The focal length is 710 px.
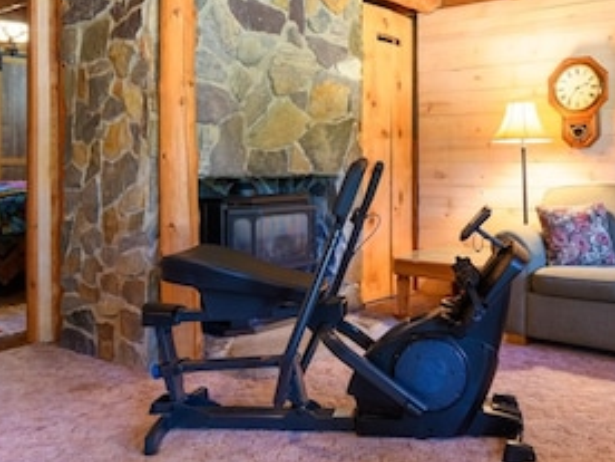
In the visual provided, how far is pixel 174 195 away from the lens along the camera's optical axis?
3.66 m

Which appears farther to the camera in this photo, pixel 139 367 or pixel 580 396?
pixel 139 367

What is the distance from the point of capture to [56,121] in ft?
13.9

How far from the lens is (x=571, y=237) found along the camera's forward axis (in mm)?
4050

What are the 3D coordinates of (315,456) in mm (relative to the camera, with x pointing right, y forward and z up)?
(34, 2517, -791)

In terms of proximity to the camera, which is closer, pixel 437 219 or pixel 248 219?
pixel 248 219

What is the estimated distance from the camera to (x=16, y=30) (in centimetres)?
606

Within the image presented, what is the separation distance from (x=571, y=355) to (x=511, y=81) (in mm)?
2164

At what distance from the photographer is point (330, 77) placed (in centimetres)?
479

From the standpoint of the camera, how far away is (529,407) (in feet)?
9.78

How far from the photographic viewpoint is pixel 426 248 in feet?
17.9

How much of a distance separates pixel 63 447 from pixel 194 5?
2.31 meters

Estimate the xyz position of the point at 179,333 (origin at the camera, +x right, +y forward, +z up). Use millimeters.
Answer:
(-643, 3700, -522)

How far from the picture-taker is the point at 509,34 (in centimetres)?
504

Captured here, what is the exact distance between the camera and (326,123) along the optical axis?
15.6 ft

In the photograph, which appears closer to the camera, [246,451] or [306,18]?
[246,451]

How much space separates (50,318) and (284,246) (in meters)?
1.42

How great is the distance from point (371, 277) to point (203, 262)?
2848 mm

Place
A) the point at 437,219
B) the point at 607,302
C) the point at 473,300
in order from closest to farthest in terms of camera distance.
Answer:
the point at 473,300 < the point at 607,302 < the point at 437,219

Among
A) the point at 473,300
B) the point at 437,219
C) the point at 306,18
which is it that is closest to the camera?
the point at 473,300

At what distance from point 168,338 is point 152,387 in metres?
0.79

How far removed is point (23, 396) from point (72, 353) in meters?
0.73

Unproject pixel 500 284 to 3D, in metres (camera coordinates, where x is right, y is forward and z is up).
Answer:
(0.69, 2.51, -0.19)
